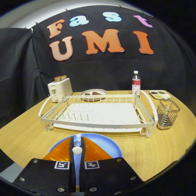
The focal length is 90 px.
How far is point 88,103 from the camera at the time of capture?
0.519 metres

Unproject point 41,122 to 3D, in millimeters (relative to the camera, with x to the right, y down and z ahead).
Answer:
(-262, 136, 341)

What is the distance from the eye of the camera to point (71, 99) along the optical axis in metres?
0.566

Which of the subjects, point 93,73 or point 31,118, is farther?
point 93,73

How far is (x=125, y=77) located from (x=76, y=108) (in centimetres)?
53.8

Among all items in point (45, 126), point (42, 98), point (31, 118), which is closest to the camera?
point (45, 126)

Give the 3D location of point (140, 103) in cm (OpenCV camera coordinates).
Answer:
(17.4, 2.0, 33.0)

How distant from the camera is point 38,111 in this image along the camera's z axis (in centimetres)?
45.7

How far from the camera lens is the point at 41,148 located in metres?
0.198

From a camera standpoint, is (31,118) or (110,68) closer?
(31,118)

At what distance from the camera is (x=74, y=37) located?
64.1cm

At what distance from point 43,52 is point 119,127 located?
3.449 ft

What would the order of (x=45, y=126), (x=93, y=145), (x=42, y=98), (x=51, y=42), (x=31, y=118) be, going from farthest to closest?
(x=42, y=98) → (x=51, y=42) → (x=31, y=118) → (x=45, y=126) → (x=93, y=145)

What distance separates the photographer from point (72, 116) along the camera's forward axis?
1.249ft

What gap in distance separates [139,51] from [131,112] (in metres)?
0.628

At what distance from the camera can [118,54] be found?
669 mm

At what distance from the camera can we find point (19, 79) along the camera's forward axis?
61.0 centimetres

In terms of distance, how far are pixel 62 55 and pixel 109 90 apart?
0.598 meters

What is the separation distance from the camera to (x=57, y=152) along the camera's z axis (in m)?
0.081

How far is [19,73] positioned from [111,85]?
0.917m

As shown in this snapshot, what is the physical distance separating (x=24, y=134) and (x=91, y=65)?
30.00 inches

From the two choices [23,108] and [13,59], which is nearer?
[13,59]

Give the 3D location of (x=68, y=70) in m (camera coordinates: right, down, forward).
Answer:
(-0.276, -0.313, 0.803)
